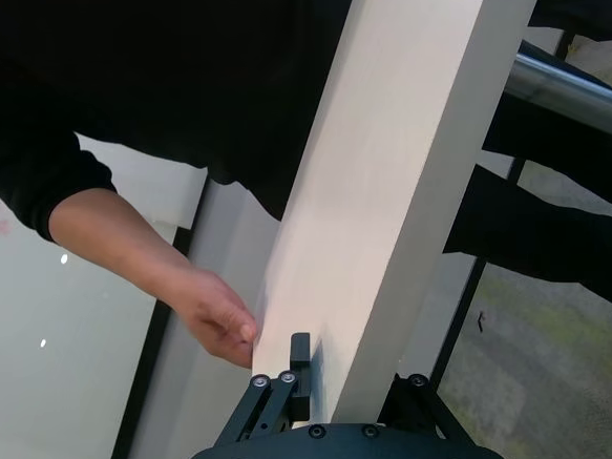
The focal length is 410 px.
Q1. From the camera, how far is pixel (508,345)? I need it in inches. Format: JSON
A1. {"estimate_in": 46.5}

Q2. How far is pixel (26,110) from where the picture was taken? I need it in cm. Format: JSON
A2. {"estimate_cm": 52.6}

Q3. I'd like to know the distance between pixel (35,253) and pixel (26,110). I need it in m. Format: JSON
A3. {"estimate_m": 0.928}

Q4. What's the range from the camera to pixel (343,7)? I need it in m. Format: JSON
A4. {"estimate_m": 0.510}

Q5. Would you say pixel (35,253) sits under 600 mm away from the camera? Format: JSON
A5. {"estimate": false}

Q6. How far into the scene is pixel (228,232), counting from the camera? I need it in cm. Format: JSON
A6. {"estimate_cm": 133.8}

